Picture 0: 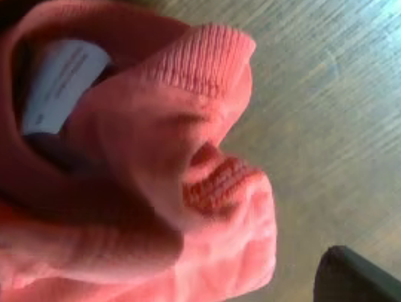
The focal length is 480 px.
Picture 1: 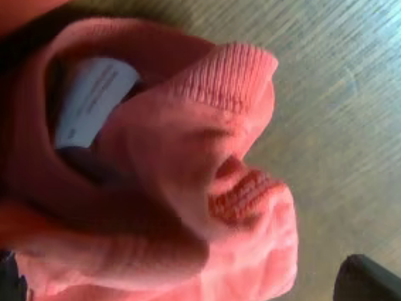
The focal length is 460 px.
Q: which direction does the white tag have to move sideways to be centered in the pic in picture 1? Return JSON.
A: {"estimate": "right"}
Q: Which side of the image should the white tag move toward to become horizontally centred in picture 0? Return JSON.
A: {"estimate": "right"}
